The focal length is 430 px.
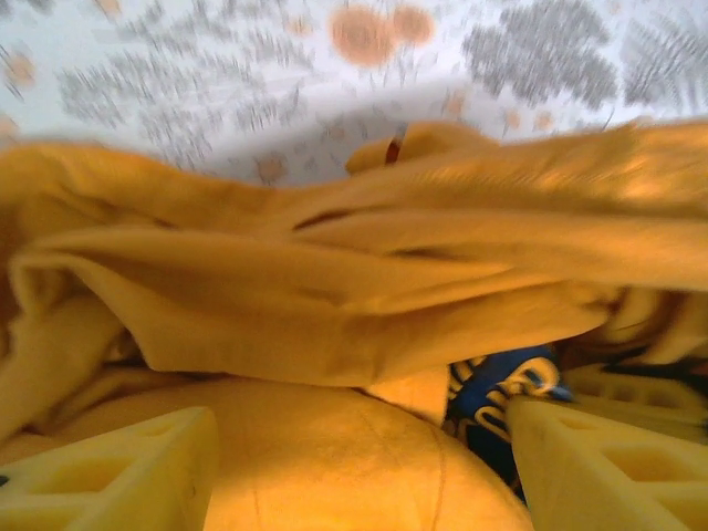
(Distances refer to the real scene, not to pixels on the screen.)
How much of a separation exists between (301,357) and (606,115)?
1.058 ft

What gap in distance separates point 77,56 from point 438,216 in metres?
0.22

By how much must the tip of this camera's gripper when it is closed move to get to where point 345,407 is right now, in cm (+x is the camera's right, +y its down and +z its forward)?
(-0.6, 1.8, 6.6)

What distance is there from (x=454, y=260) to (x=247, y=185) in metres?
0.13

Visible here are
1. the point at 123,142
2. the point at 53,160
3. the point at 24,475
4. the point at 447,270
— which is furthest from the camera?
the point at 123,142

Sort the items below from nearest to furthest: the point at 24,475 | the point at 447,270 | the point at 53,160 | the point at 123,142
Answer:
the point at 24,475, the point at 447,270, the point at 53,160, the point at 123,142

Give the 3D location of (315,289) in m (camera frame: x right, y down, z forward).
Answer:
(-0.015, 0.008, 0.157)

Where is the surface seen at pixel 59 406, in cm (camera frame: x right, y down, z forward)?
(-11.1, 5.2, 15.8)

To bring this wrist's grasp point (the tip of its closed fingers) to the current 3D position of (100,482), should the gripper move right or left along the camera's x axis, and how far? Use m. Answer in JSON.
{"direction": "left", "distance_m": 0.046}

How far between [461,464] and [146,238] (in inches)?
5.58

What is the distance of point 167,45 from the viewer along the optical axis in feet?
0.81

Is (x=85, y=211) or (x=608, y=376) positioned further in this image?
(x=85, y=211)

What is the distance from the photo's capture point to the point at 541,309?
6.35 inches

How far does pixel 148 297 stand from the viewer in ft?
0.51

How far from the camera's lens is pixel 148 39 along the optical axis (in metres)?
0.24

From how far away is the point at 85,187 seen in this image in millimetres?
195

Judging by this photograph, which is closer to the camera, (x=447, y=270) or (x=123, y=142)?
(x=447, y=270)

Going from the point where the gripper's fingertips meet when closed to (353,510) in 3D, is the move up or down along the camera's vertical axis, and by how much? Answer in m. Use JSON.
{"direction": "down", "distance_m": 0.047}

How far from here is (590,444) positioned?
0.07 metres

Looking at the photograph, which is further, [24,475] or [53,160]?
[53,160]

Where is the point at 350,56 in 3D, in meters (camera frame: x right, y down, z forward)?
(-0.005, -0.137, 0.282)

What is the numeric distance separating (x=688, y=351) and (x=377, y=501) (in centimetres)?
12.2

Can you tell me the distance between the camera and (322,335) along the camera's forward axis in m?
0.16

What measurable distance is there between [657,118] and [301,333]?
1.204 feet

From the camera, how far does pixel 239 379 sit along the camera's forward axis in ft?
0.54

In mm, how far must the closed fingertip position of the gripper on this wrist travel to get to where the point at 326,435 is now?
63

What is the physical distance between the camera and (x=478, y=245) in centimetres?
14.4
